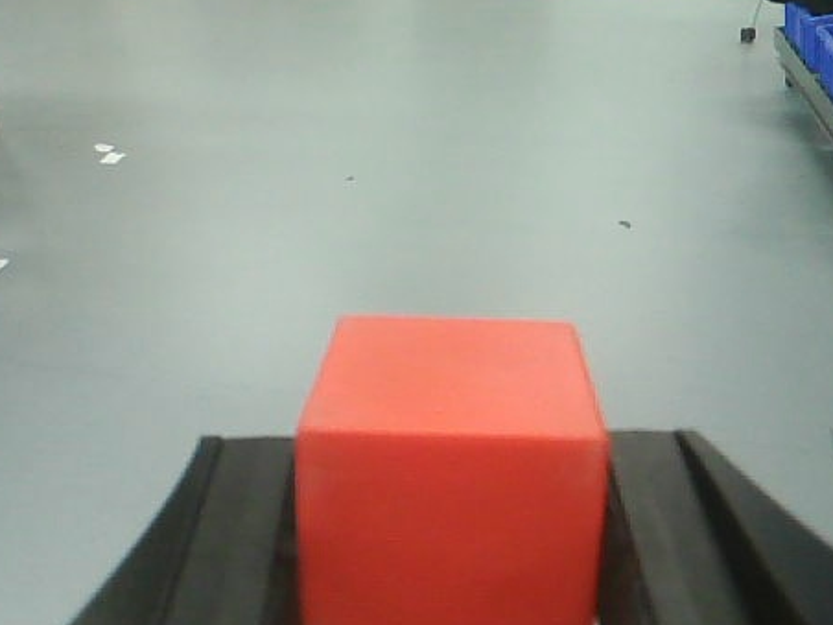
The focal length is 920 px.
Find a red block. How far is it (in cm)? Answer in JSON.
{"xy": [452, 463], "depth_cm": 10.2}
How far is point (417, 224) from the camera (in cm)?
212.2
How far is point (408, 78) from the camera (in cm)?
289.7
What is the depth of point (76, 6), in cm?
362.5
